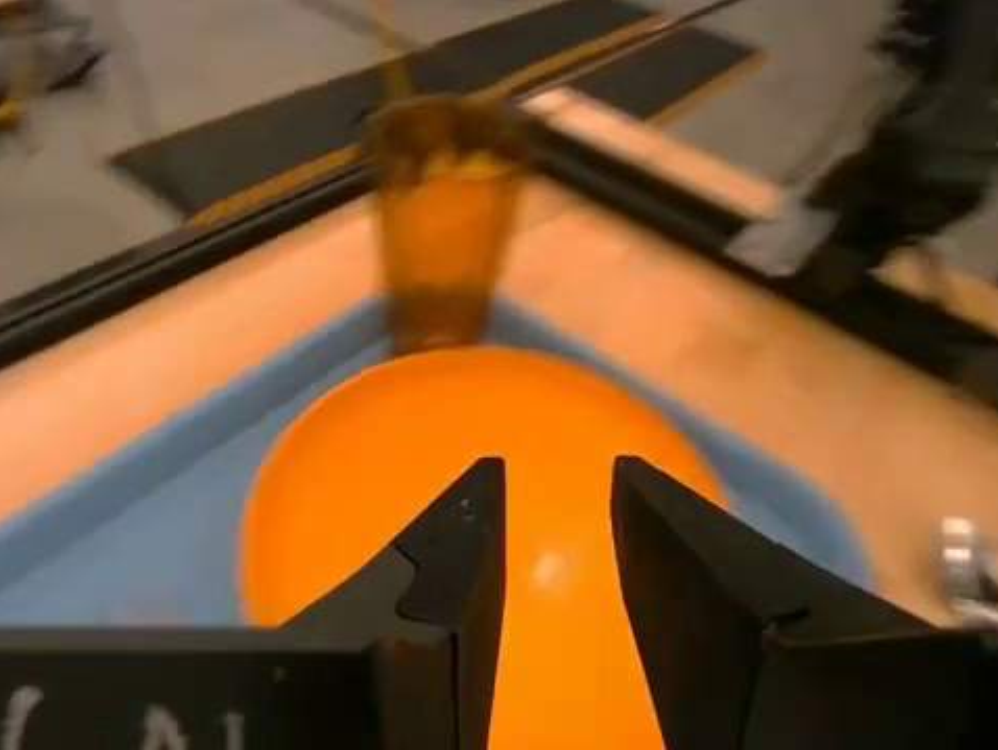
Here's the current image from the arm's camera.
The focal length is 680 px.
Query: how far forward must the claw go to be level with the cup seen at column 445, row 147
Result: Something like 30.5 centimetres.
Query: Is the tray seen at column 111, row 554 less than 79 centimetres from the gripper's fingertips? (yes/no)
Result: yes
Query: If I want the fingers aimed exactly at the cup seen at column 445, row 147, how do I shift them without going forward?
Result: Go 4.2 centimetres left and 4.9 centimetres up.
